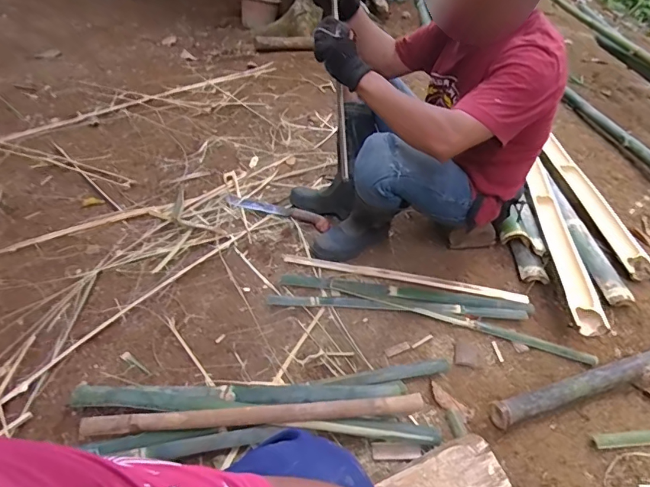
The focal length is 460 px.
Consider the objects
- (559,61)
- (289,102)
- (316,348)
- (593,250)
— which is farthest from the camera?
(289,102)

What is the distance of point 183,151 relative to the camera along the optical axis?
1.832 m

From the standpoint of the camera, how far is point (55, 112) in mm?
2157

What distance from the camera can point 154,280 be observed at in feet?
4.081

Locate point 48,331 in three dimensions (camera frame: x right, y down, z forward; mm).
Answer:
(-683, 218, 1124)

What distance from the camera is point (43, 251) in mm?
1331

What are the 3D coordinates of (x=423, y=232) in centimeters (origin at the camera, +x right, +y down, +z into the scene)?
(31.3, -3.5, 144.5)

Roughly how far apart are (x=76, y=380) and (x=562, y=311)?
4.028ft

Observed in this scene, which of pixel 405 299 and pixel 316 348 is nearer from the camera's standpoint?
pixel 316 348

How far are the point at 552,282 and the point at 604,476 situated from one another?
0.520 m

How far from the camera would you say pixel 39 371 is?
1037mm

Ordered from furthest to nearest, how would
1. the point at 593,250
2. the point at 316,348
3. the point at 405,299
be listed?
the point at 593,250 > the point at 405,299 > the point at 316,348

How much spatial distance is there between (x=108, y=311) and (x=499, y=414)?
3.142ft

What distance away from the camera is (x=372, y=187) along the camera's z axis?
1.002m

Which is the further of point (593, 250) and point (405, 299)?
point (593, 250)

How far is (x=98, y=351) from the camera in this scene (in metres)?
1.086

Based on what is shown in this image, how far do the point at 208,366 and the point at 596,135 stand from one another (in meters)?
1.947

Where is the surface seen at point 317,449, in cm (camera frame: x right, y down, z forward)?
(-0.8, 21.1, 46.6)

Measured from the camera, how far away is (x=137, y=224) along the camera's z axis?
1.443m

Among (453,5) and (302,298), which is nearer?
(453,5)

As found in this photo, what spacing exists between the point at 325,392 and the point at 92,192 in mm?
1170

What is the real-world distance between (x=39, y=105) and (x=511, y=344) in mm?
2274

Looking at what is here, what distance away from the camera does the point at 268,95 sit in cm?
232.6
